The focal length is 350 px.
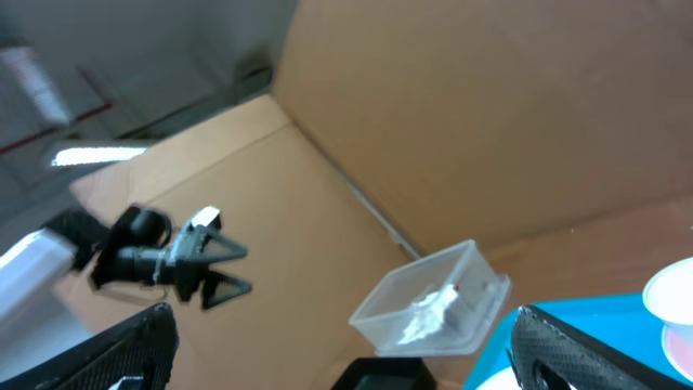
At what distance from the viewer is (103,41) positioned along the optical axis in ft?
8.340

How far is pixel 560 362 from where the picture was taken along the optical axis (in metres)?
0.074

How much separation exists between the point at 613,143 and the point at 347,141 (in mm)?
643

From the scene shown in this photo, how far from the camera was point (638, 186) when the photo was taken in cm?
54.9

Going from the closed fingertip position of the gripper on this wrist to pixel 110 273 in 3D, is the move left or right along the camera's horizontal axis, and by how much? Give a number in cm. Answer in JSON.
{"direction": "left", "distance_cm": 32.7}

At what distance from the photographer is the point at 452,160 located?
782mm

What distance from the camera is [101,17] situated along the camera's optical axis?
95.38 inches

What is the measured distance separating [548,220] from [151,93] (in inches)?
130.75

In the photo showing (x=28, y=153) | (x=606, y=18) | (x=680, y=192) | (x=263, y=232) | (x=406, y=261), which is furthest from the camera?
(x=28, y=153)

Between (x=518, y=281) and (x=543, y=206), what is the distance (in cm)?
15.5

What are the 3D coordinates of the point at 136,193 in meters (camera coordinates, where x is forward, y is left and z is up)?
(0.958, 0.567, 0.001)

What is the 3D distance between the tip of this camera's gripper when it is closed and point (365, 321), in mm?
688

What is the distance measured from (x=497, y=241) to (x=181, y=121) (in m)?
3.316

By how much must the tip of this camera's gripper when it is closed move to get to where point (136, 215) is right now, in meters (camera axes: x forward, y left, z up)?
(0.446, 0.320, 0.002)

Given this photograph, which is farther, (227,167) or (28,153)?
(28,153)

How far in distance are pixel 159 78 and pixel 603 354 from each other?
3537mm

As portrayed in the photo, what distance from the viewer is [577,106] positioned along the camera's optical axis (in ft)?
1.795

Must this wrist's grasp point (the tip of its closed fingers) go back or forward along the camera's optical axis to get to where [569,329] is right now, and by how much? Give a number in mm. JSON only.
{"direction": "back", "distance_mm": 20}

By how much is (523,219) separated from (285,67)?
769mm

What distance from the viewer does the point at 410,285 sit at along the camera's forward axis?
882mm

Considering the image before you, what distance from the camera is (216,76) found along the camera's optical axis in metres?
3.311

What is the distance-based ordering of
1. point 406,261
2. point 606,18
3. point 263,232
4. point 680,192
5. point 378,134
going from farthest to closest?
point 406,261, point 263,232, point 378,134, point 680,192, point 606,18

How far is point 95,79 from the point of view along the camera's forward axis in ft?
8.916

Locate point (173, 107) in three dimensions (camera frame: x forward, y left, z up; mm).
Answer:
(3340, 1622, 820)

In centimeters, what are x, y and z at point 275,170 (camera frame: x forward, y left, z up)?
(113.9, 22.0, 7.4)

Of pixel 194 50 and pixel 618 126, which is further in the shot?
pixel 194 50

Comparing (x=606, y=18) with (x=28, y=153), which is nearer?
(x=606, y=18)
